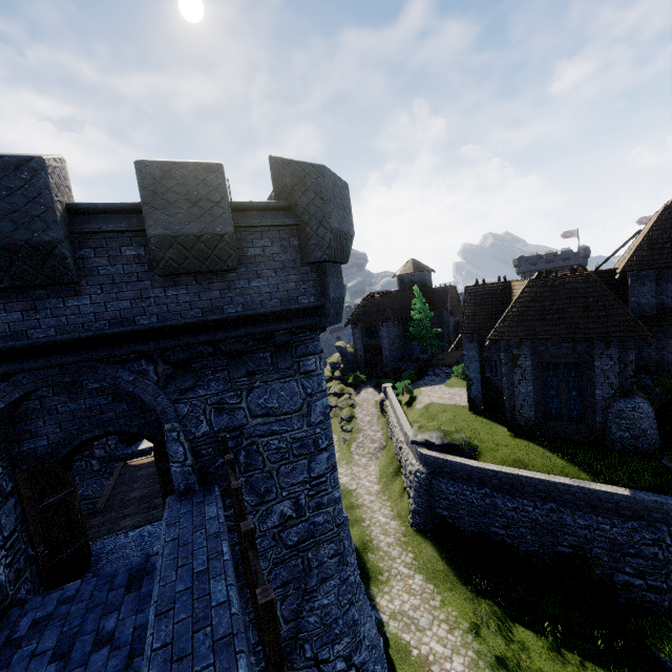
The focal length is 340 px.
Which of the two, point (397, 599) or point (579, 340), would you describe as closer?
point (397, 599)

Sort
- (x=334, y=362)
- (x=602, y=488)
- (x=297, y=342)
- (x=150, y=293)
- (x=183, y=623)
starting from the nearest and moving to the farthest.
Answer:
(x=183, y=623)
(x=150, y=293)
(x=297, y=342)
(x=602, y=488)
(x=334, y=362)

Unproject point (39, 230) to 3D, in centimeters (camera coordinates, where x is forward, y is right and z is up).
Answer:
(487, -430, 153)

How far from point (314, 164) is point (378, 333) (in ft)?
119

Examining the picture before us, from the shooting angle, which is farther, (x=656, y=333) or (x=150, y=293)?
(x=656, y=333)

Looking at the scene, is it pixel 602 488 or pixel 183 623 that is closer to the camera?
pixel 183 623

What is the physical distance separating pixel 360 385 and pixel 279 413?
3501cm

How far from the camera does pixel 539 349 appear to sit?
62.1ft

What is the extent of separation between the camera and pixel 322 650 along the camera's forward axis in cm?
786

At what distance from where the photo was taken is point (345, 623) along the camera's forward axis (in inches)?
319

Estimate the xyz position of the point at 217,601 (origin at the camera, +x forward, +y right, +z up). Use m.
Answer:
(4.08, -1.43, -3.22)

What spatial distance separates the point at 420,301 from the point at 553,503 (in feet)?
92.5

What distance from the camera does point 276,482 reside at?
7.51m

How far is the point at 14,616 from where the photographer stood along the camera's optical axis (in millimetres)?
5520

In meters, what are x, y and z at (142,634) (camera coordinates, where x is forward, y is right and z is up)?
(4.92, -2.84, -4.38)

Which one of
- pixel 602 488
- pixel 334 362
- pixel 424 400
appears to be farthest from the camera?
pixel 334 362

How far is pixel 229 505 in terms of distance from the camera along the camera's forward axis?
7125 millimetres

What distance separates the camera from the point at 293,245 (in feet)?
22.6

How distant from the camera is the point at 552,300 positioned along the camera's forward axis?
18.8 m

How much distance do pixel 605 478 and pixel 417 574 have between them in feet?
33.2

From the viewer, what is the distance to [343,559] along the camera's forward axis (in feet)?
27.2

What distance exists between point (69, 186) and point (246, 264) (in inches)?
127

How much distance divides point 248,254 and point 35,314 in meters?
3.52
